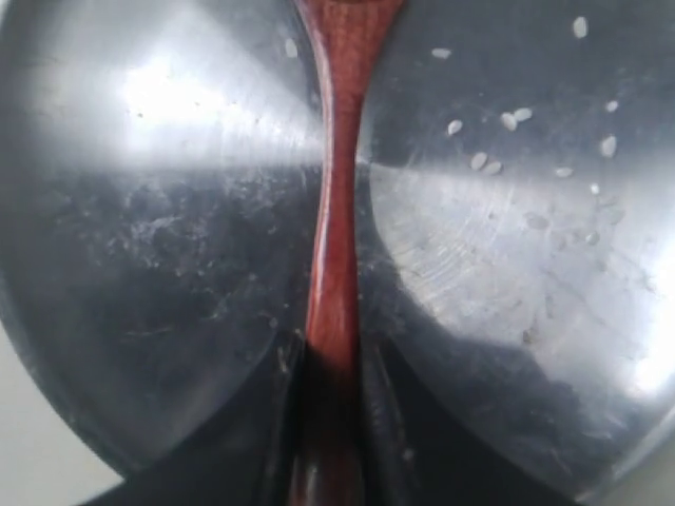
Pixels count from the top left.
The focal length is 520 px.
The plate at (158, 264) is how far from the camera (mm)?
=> 142 mm from the camera.
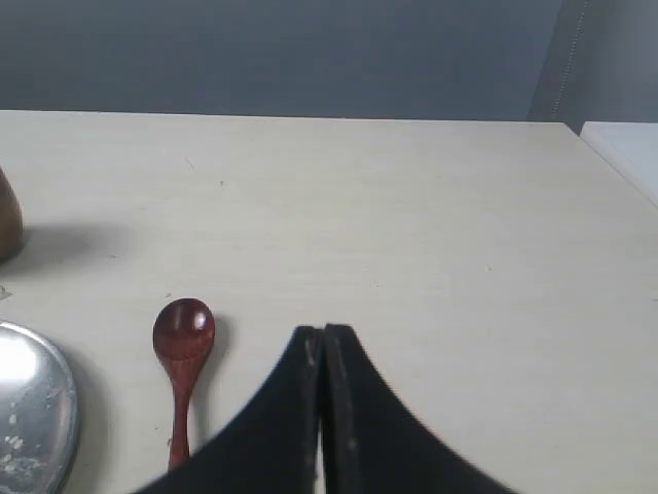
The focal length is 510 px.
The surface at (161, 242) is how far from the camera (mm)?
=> 435 mm from the camera.
